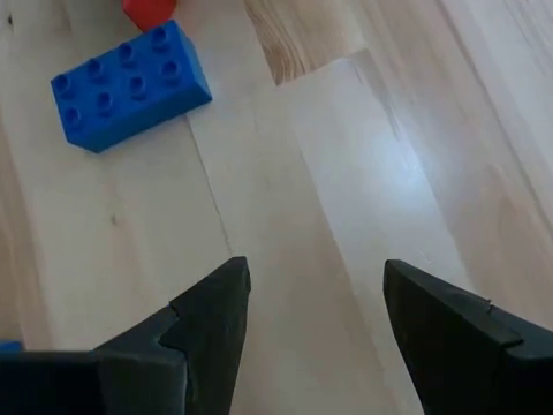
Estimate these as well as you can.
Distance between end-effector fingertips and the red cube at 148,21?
145 millimetres, roughly.
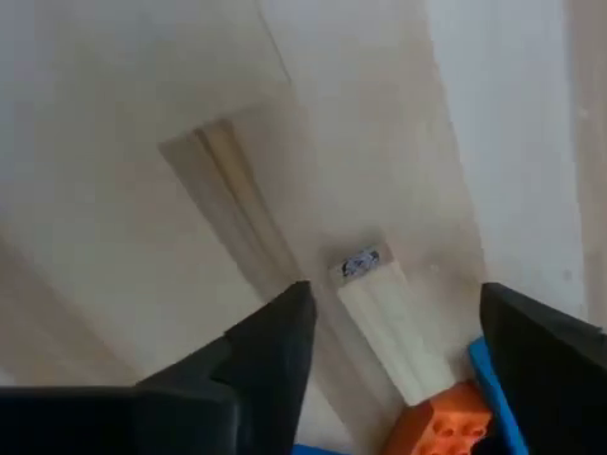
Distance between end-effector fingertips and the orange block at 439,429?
113 millimetres, roughly.
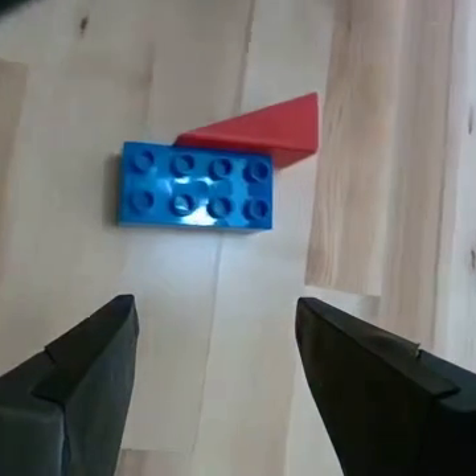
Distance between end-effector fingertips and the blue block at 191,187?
79 millimetres, roughly.
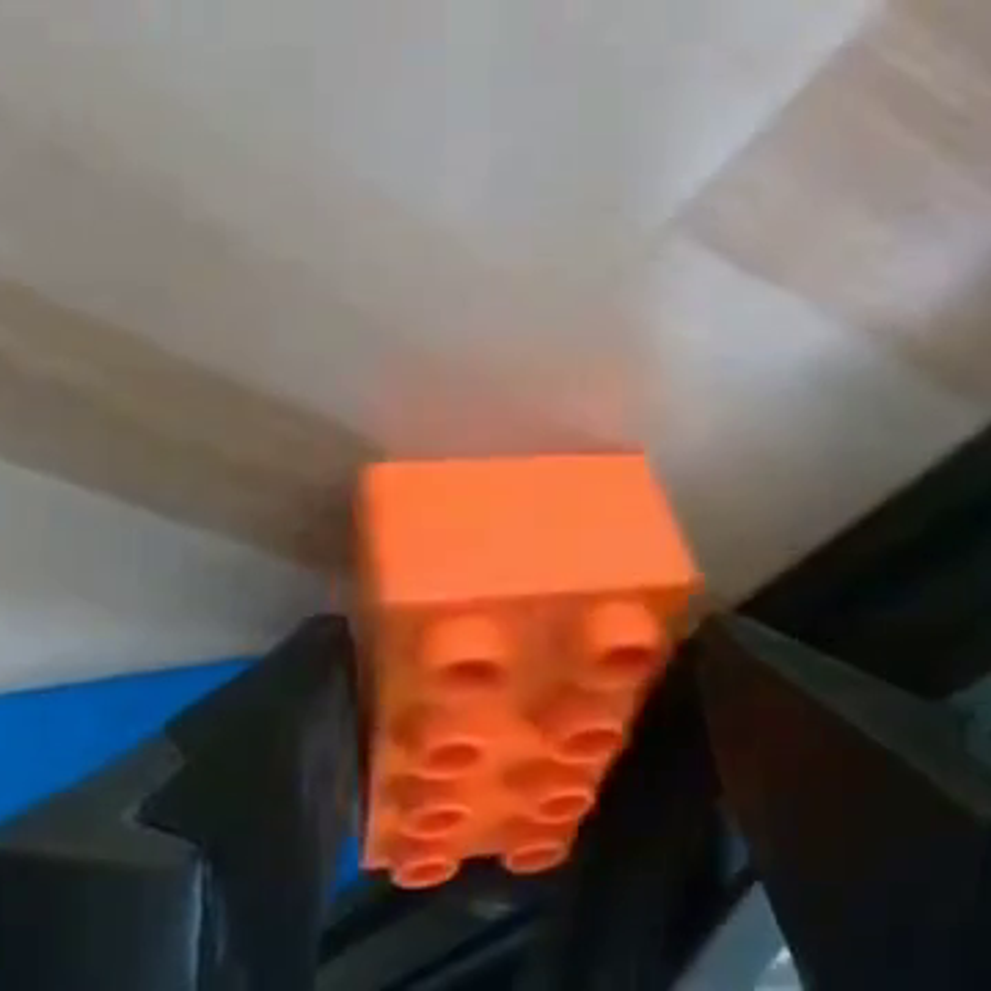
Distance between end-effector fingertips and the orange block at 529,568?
23 millimetres, roughly.
